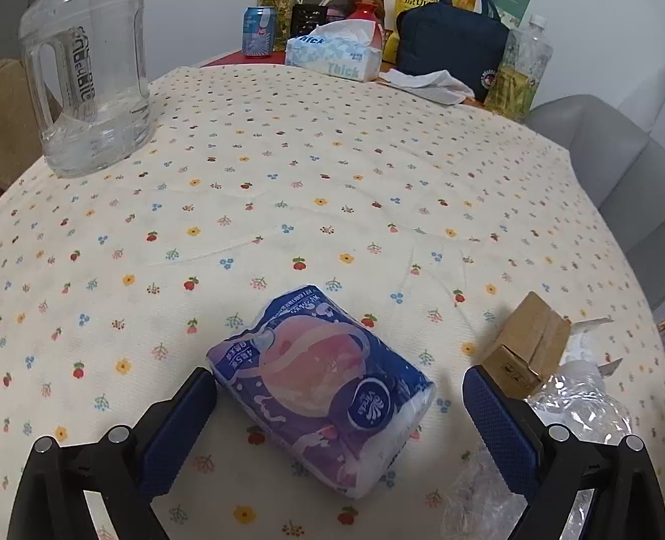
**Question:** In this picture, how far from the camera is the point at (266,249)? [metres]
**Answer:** about 0.164 metres

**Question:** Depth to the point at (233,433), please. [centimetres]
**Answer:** about 10.2 centimetres

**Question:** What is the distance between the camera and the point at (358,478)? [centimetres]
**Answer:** about 8.3 centimetres

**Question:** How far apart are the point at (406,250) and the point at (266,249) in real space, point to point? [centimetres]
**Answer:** about 8.0 centimetres

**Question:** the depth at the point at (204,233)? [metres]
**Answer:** about 0.167 metres

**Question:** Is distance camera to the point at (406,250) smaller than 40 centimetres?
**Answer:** yep

